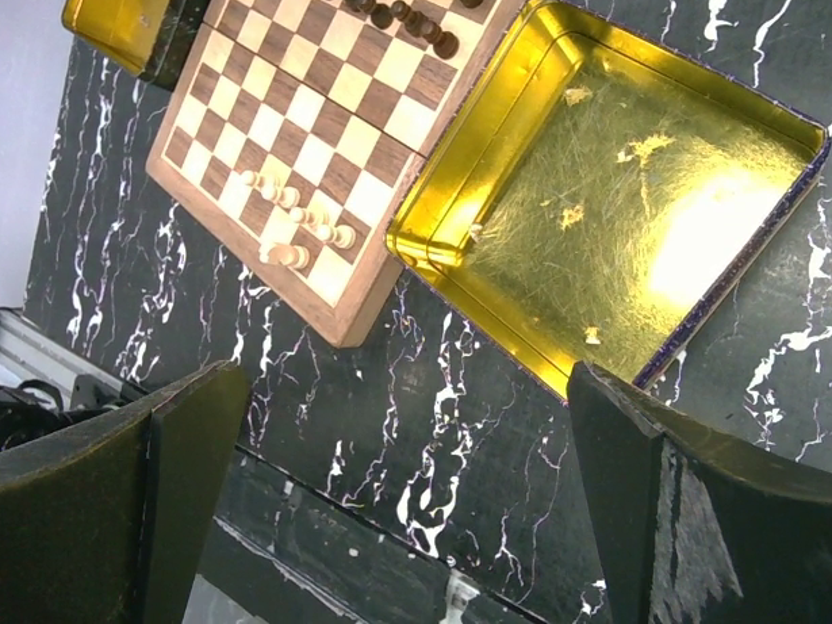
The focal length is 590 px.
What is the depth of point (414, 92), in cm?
38.5
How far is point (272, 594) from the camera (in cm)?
45.9
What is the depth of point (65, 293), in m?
0.648
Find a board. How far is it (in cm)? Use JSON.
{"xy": [250, 122], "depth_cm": 46.7}
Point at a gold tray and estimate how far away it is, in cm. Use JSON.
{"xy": [620, 171], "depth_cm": 33.4}
